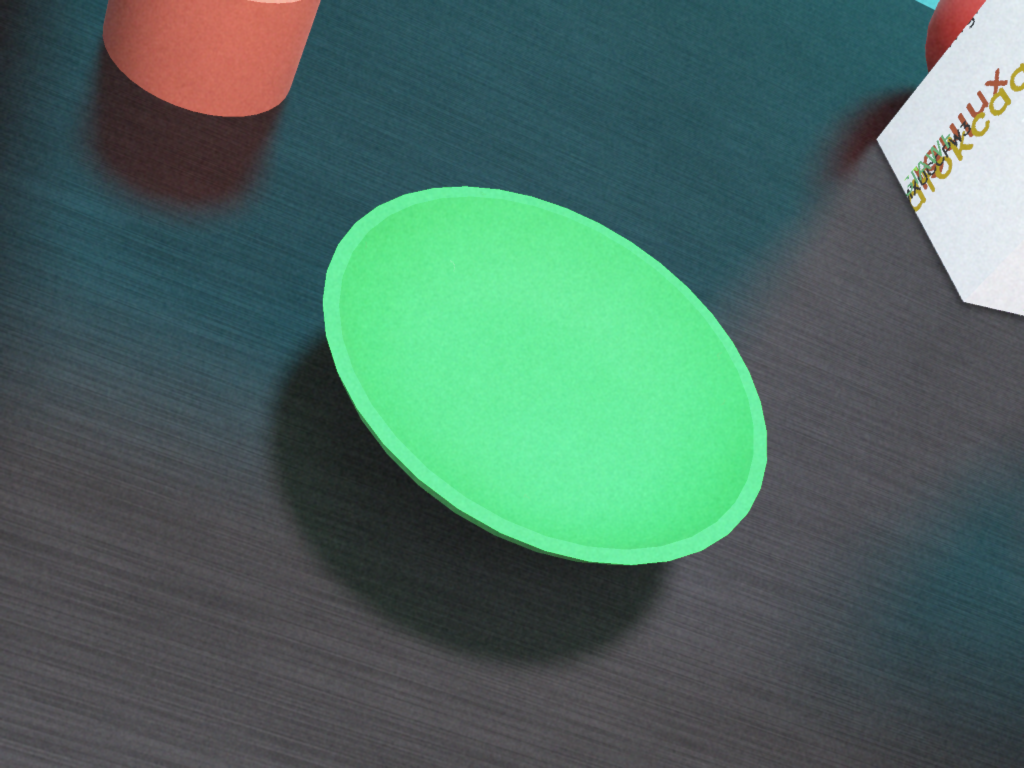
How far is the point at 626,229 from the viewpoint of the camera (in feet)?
0.987

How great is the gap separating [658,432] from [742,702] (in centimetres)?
5.8

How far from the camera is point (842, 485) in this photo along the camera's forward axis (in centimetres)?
27.1

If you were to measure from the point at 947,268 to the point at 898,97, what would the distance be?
97 millimetres

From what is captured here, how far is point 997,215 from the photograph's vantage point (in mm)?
339

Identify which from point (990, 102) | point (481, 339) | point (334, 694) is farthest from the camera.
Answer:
point (990, 102)

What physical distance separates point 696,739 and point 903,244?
0.198m

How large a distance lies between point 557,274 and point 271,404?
0.075 meters

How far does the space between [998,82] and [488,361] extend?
0.197m

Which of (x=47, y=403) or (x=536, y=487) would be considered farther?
(x=536, y=487)

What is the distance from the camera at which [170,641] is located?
0.181m

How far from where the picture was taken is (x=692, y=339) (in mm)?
258

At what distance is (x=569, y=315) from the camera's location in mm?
261

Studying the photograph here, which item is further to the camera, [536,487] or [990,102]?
[990,102]

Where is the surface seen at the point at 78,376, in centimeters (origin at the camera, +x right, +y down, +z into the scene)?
(-7.4, -0.1, 20.5)

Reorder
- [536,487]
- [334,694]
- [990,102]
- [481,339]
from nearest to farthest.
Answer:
[334,694] < [536,487] < [481,339] < [990,102]

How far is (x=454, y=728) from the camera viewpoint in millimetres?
191

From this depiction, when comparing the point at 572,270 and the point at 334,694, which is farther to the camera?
the point at 572,270

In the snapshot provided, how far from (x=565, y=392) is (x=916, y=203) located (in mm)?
178

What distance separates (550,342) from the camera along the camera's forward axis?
0.836ft

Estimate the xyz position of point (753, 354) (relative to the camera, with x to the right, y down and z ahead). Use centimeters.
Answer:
(5.8, -0.7, 28.9)

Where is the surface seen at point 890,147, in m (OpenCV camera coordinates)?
(0.122, -0.076, 0.385)

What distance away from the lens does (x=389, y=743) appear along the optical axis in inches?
7.28
